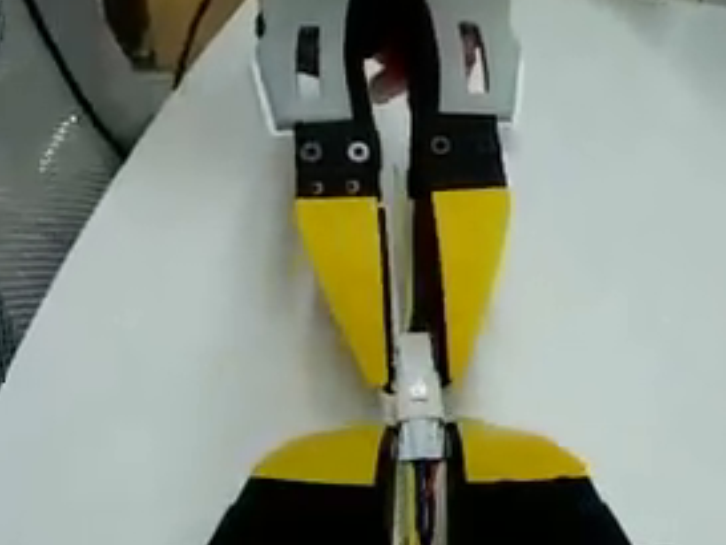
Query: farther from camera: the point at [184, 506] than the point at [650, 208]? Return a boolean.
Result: false
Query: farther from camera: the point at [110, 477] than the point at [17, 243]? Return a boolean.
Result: false
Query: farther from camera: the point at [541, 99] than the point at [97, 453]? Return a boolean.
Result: true
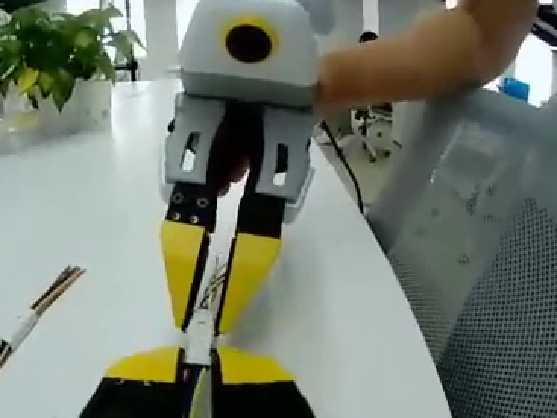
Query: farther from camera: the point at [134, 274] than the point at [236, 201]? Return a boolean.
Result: false
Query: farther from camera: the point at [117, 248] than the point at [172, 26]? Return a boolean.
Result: false
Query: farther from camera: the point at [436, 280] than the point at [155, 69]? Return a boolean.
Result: false
